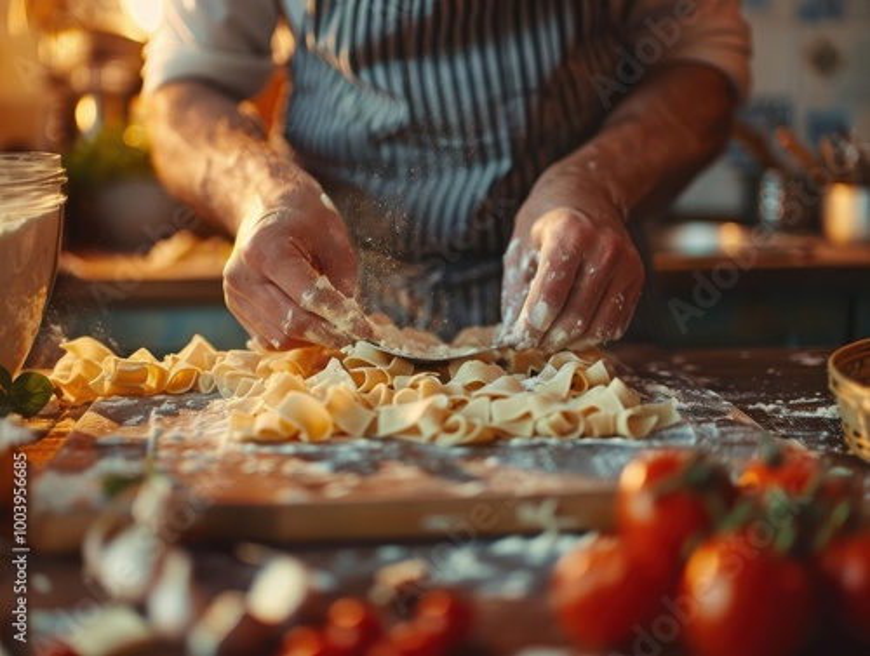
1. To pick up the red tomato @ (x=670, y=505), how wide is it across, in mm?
57 millimetres
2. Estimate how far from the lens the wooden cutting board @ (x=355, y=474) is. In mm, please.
966 millimetres
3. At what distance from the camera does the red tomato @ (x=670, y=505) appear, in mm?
838 millimetres
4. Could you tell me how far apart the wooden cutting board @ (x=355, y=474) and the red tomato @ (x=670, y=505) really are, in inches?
7.8 inches
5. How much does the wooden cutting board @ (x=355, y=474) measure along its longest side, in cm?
37.6 centimetres
